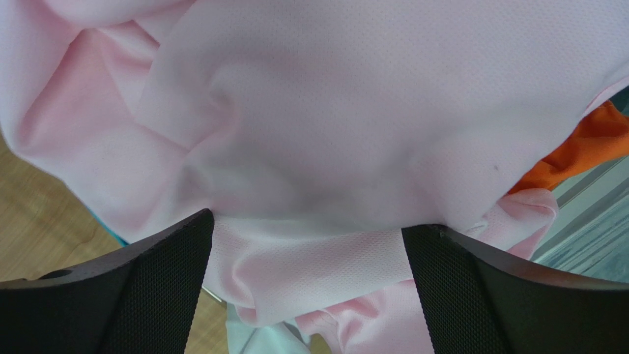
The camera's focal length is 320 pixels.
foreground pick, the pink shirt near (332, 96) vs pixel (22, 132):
pink shirt near (332, 96)
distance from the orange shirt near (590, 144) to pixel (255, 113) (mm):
192
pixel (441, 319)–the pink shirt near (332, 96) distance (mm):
84
